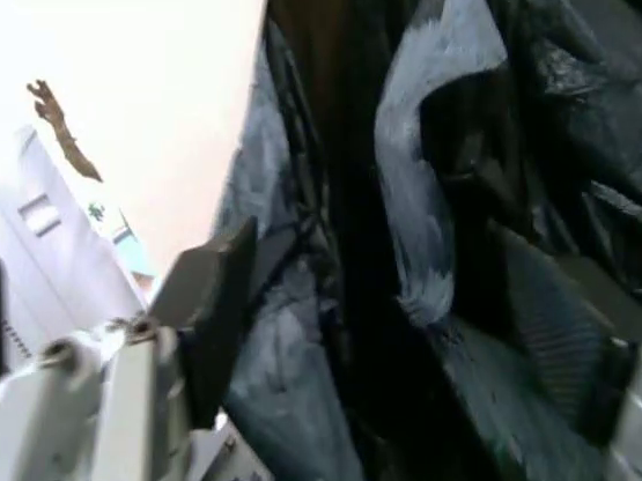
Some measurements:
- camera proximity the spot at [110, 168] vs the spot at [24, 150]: the spot at [110, 168]
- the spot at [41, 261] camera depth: 106.0 cm
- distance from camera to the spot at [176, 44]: 38.2 cm
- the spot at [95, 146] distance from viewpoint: 56.8 cm
